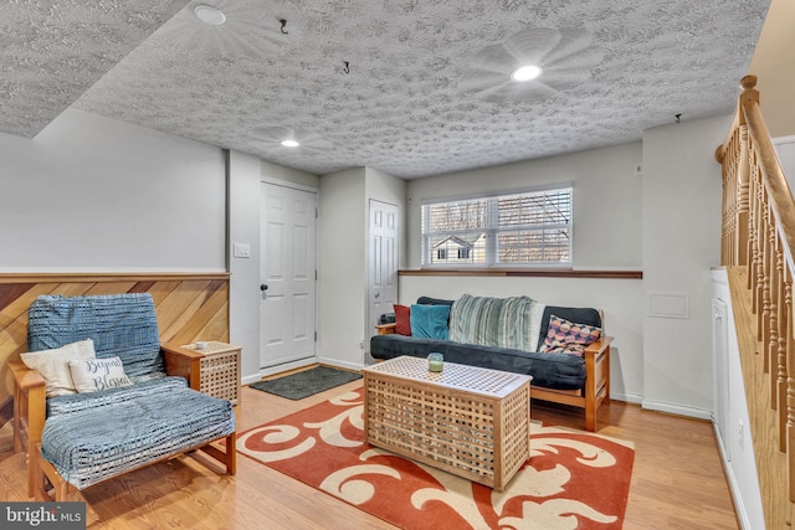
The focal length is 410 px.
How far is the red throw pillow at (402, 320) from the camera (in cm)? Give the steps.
Endpoints: (402, 304), (403, 335)
Physical span ≈ 31.9 cm
Apparent span = √((403 − 402)² + (335 − 304)²) = 31 px
Distance = focal length × physical span / apparent span = 410 × 31.9 / 31 = 421.9 cm
